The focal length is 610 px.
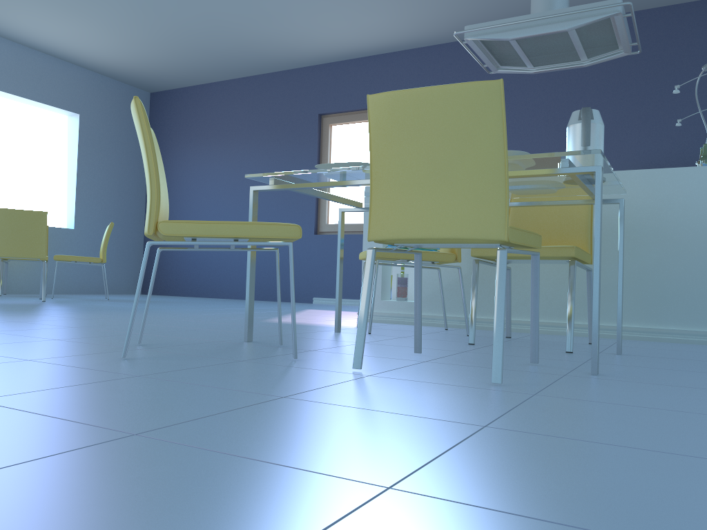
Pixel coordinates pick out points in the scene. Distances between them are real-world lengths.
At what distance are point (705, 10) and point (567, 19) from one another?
2.41 m

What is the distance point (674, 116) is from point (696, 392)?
4.08 metres

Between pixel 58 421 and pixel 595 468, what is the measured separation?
749mm

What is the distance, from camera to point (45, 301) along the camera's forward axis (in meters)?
4.73

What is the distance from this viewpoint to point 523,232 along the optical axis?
158cm

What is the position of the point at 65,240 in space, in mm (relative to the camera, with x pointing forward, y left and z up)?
(6604, 3102, 264)

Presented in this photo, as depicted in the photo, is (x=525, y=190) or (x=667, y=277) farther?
(x=667, y=277)

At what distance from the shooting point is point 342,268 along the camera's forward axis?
274cm

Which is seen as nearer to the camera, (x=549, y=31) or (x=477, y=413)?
(x=477, y=413)

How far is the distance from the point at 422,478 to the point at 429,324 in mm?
2659

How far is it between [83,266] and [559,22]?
5615 millimetres

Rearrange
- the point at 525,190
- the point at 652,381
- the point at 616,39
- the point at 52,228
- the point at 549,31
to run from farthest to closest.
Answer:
the point at 52,228
the point at 616,39
the point at 549,31
the point at 525,190
the point at 652,381

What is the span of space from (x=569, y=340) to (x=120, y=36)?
210 inches

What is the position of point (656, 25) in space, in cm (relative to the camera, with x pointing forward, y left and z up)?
(487, -241, 191)

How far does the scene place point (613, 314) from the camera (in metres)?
2.90

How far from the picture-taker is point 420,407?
3.62 ft

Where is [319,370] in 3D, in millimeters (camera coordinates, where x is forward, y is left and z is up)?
(1517, 85, -263)

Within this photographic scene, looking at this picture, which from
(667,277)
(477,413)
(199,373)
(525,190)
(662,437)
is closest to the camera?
(662,437)

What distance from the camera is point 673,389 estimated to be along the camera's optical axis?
4.63 feet

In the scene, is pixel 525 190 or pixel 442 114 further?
pixel 525 190

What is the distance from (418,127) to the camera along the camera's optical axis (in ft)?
4.88

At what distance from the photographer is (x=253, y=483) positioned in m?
0.66

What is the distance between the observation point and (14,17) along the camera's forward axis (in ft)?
18.0
